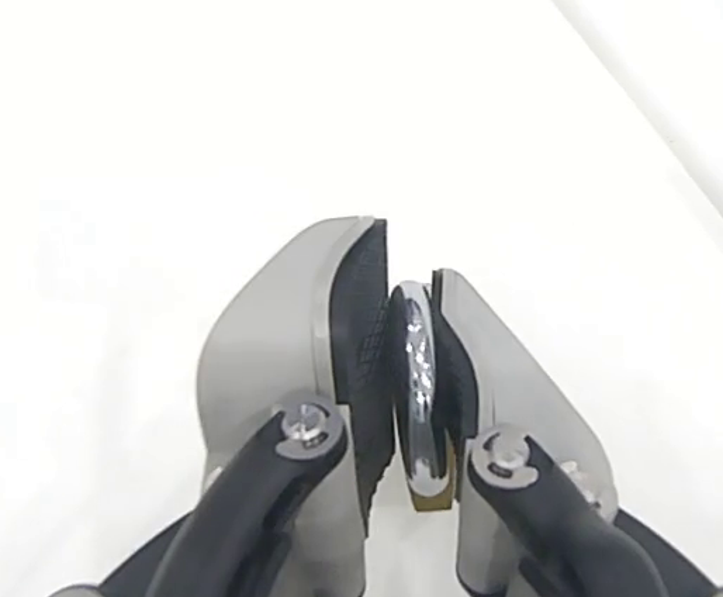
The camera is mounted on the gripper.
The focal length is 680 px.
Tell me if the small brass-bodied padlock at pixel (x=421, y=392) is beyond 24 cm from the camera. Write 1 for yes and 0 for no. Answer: 0
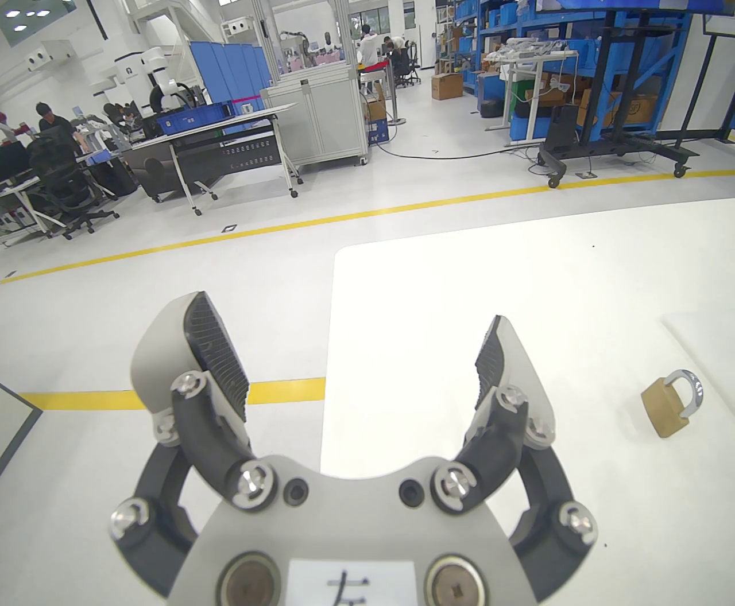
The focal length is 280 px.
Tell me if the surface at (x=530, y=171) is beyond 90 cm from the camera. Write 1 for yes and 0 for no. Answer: 1
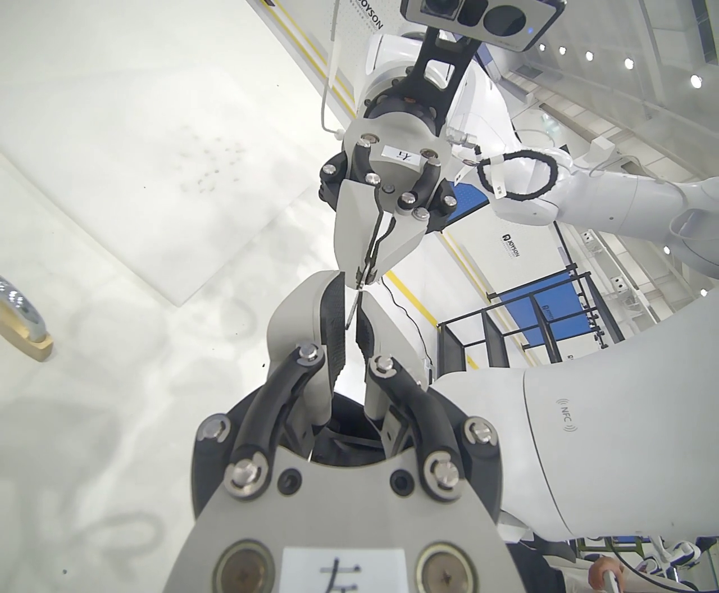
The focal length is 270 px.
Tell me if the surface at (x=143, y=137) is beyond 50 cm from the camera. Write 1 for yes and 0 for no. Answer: 0
